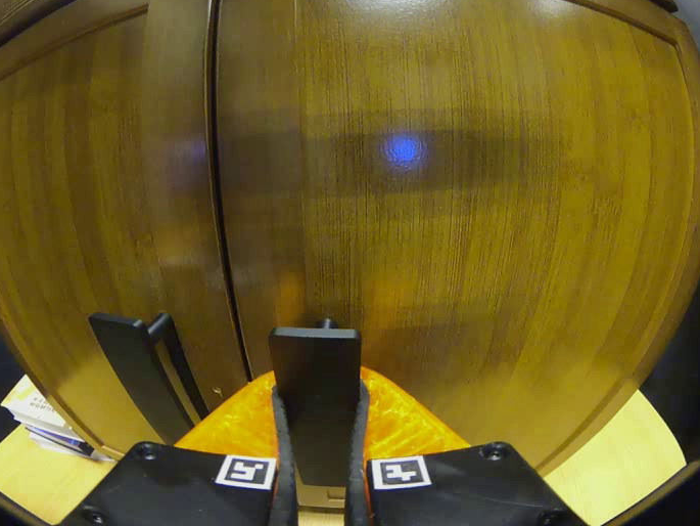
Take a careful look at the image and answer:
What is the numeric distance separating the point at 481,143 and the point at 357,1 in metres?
0.07

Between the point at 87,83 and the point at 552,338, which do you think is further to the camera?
the point at 552,338

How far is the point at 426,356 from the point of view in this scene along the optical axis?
5.75 inches

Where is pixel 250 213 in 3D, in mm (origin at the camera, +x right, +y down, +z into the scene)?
(-36, -20, 115)

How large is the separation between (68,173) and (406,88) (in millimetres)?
155

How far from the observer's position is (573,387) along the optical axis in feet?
0.54

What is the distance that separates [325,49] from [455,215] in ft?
0.27

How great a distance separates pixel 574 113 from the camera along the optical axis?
3.77 inches

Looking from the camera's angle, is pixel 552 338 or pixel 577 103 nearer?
pixel 577 103

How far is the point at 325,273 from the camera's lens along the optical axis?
12.6cm

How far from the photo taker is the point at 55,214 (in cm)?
11.5

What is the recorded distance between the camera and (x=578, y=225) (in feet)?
0.38

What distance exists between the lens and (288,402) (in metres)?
0.11

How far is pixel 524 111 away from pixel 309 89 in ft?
0.26

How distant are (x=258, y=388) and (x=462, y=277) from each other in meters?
0.09

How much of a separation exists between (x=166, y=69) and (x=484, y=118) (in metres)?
0.12

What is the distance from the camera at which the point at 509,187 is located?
11.1 centimetres

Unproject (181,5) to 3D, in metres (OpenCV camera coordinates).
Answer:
(-0.063, -0.111, 0.075)

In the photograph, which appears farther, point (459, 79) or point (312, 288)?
point (312, 288)

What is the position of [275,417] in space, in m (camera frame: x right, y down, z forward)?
(-0.023, 0.058, 0.095)

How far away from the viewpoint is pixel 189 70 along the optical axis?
8.9cm
